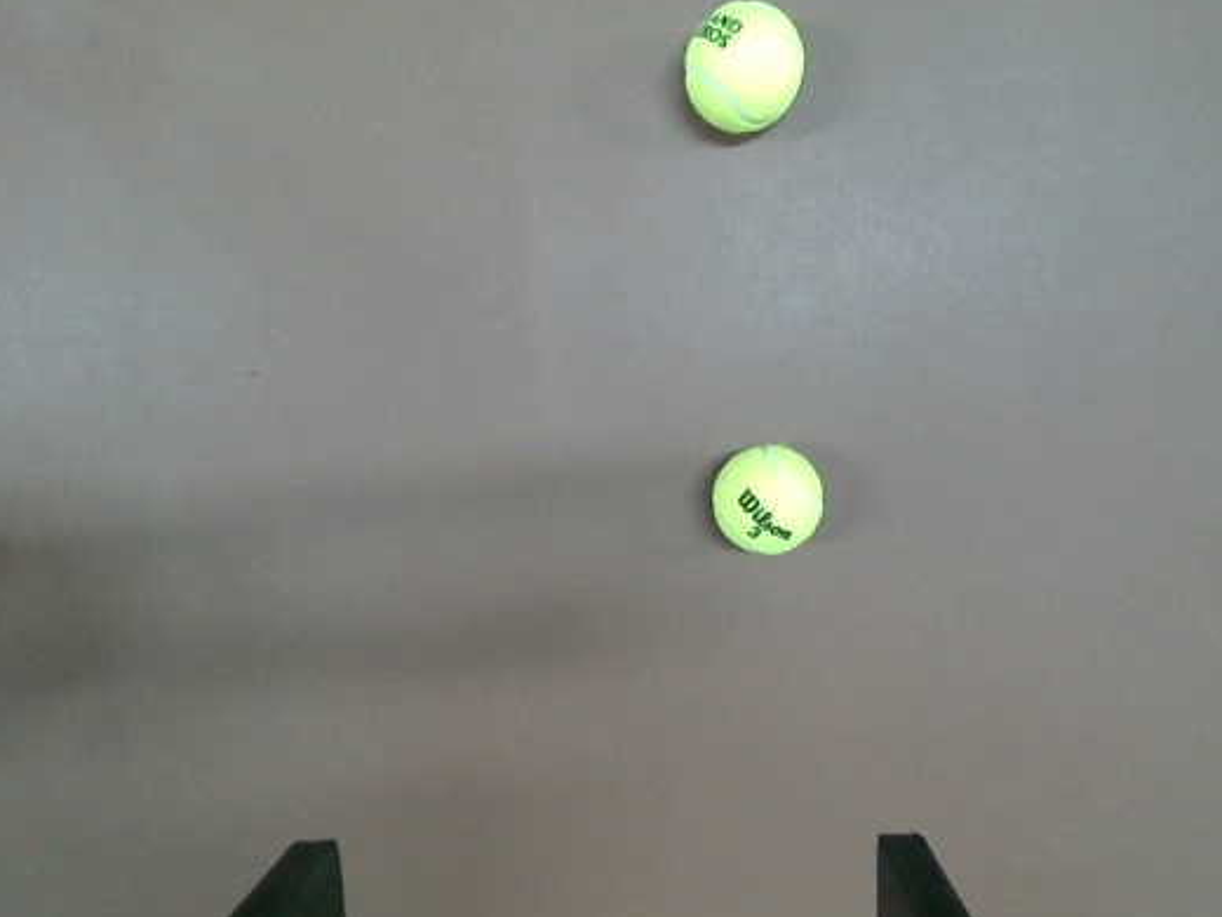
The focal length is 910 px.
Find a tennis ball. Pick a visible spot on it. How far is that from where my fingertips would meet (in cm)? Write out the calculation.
Where the fingertips would meet: at (610, 852), depth: about 16.4 cm
Tennis ball: at (746, 59), depth: about 49.3 cm
Ahead = object depth - fingertip depth = 49.3 - 16.4 = 32.9 cm
Right of the fingertips: about 5.2 cm
Down from the fingertips: about -31.1 cm
Total distance = sqrt(ahead^2 + right^2 + down^2) = sqrt(32.9^2 + 5.2^2 + (-31.1)^2) = 45.6 cm
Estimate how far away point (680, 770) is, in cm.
64.5
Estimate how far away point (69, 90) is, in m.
0.555
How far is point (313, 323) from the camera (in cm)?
58.4
